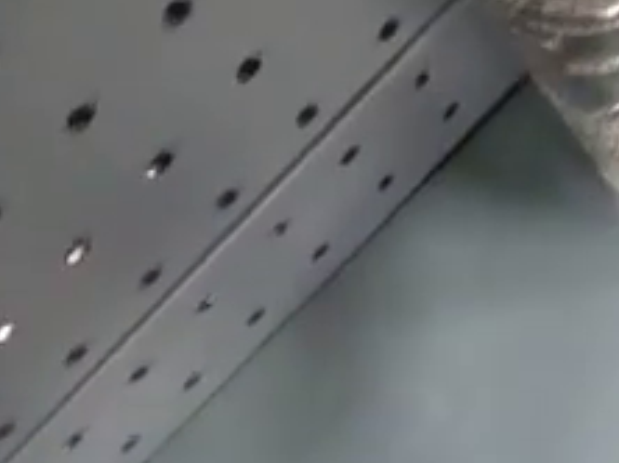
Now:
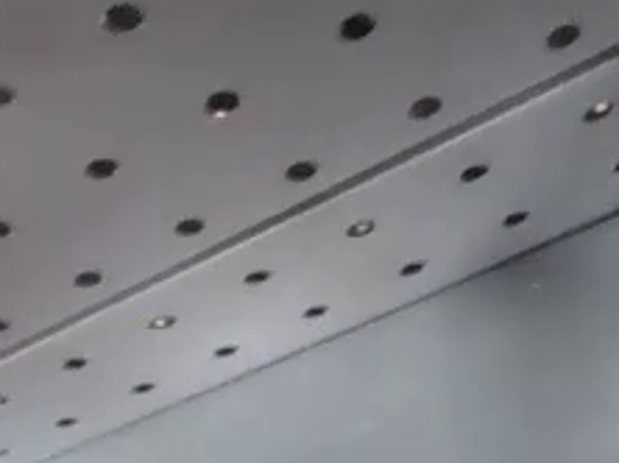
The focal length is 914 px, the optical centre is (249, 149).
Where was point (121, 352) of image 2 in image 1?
[107, 417]
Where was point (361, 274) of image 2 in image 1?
[284, 272]
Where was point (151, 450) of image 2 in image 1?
out of view
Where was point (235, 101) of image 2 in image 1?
[171, 156]
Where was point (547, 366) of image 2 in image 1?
[450, 286]
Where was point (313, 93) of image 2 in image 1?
[227, 130]
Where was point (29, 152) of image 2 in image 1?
[18, 255]
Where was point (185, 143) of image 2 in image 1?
[138, 205]
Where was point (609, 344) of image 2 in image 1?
[488, 250]
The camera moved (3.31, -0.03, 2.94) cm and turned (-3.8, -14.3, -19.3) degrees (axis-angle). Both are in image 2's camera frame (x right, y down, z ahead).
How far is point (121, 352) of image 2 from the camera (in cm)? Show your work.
In image 1: (107, 417)
Lens distortion: small
With the camera's turn undone = (107, 417) rotated by (3.8, 14.3, 19.3) degrees = (265, 327)
Parallax in x = 265 - 121 = 144 px
Pixels from centre = 265 - 249 = 16 px
Depth = (focal length * move right - pixels from centre * move ahead) / parallax = (914 * 3.31 - 16 * 2.94) / 144 = (3025.34 - 47.04) / 144 = 2978.3 / 144 = 20.7 cm
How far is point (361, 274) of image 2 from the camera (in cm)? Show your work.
In image 1: (284, 272)
Lens distortion: small
With the camera's turn undone = (284, 272) rotated by (3.8, 14.3, 19.3) degrees = (479, 259)
Parallax in x = 479 - 361 = 118 px
Pixels from centre = 479 - 249 = 230 px
Depth = (focal length * move right - pixels from centre * move ahead) / parallax = (914 * 3.31 - 230 * 2.94) / 118 = (3025.34 - 676.2) / 118 = 2349.14 / 118 = 19.9 cm
